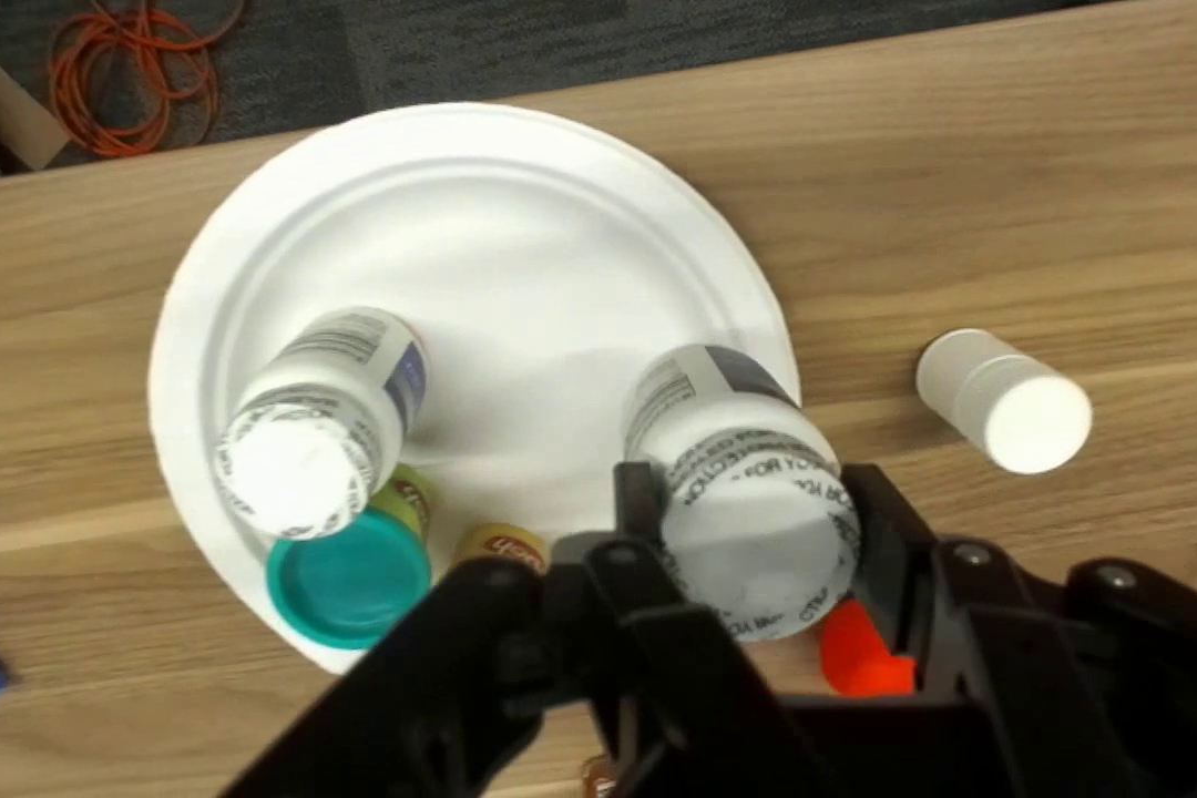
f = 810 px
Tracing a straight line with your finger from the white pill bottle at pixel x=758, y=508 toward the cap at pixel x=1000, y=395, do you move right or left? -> right
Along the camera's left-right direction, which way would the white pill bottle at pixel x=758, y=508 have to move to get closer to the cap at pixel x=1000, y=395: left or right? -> right
